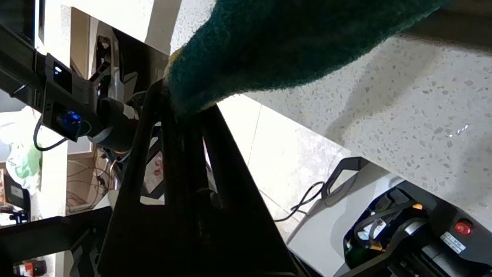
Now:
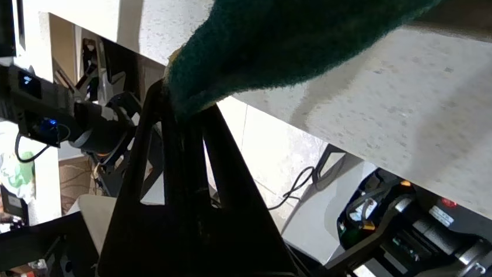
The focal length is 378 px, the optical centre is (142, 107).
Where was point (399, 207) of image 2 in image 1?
[409, 230]
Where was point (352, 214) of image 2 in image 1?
[360, 233]
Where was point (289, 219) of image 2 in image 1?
[294, 233]
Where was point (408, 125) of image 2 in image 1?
[453, 147]
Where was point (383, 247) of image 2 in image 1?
[390, 269]
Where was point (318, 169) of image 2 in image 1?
[328, 184]
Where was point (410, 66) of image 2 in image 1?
[462, 88]
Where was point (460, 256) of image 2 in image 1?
out of view
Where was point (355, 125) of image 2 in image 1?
[396, 143]
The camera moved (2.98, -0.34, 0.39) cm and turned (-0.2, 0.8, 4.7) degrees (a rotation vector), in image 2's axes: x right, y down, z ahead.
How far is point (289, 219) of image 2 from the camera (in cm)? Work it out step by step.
In image 1: (294, 233)
Lens distortion: small
With the camera's turn undone = (294, 233) rotated by (0.2, -0.8, -4.7) degrees = (297, 218)
Shift in x = 297 − 289 = 8 px, too small to triangulate
Depth ≈ 117.8 cm
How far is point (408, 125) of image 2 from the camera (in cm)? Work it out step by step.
In image 1: (453, 147)
Lens distortion: too large to triangulate
Depth ≈ 24.7 cm
